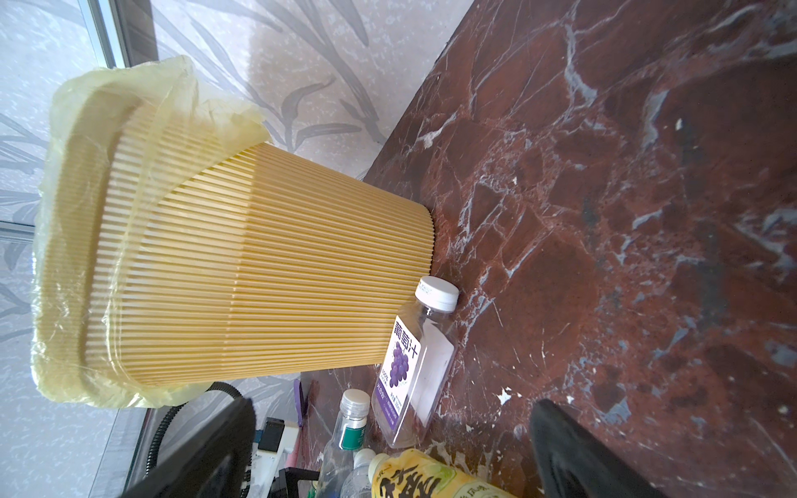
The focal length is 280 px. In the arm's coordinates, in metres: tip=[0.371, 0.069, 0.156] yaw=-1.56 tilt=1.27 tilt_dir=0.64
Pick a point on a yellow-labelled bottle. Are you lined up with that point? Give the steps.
Yellow-labelled bottle: at (411, 474)
Where the gripper would land if lowered straight down: (613, 398)
Offset right in the picture ≈ -0.141 m
Offset up in the picture ≈ -0.055 m
Picture right, in the arm's axes = (cos(yaw), sin(yaw)) = (cos(-1.56), sin(-1.56)) = (0.011, -1.000)
Picture up, in the arm's axes = (-sin(yaw), cos(yaw)) = (1.000, 0.011)
Move = offset right · picture right + offset up · picture up = -0.141 · (0.011, -1.000) + (-0.055) · (1.000, 0.011) = (-0.057, 0.140) m
Target = tip + move = (0.371, 0.069) + (-0.057, 0.140) = (0.314, 0.209) m
Distance to move = √((-0.057)² + 0.140²) = 0.151 m
Lined up (within 0.02 m)? 0.151 ≥ 0.02, so no
